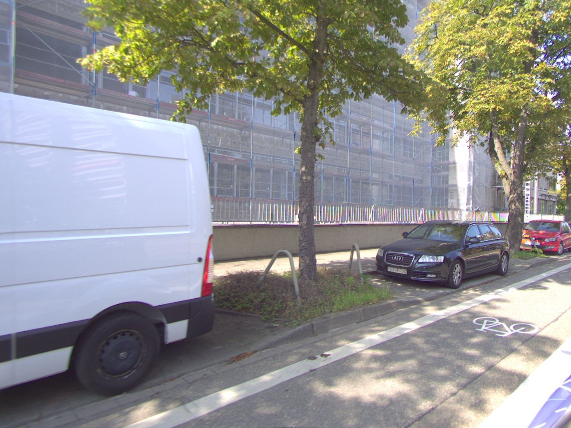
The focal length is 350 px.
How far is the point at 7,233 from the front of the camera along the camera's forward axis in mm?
2558

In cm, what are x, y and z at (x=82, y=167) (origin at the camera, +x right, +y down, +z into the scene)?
(-166, -37, 289)

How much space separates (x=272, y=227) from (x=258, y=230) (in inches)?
19.8

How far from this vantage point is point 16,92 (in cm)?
263

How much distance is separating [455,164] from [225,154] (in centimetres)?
2323

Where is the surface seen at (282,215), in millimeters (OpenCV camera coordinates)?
(-154, 78, 22706)

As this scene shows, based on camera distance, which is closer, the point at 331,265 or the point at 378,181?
the point at 331,265

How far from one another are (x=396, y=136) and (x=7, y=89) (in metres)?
28.3

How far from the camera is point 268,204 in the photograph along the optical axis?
416 inches

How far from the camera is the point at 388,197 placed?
27.6m

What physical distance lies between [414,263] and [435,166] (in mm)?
27051

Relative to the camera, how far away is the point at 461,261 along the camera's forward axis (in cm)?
773

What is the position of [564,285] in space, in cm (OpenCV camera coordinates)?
(609, 151, 776)

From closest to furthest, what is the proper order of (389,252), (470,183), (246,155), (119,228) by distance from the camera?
(119,228), (389,252), (246,155), (470,183)

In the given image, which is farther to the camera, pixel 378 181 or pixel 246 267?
pixel 378 181

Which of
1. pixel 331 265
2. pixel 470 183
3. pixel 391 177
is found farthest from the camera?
pixel 470 183

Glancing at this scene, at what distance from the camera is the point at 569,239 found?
1547 cm

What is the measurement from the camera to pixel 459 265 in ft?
25.3

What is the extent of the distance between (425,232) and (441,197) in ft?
81.6

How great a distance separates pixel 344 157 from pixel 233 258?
16160mm

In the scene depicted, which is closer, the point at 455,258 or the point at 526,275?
the point at 455,258

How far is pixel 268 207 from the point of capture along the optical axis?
10597 mm

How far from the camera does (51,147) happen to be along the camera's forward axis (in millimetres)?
2768
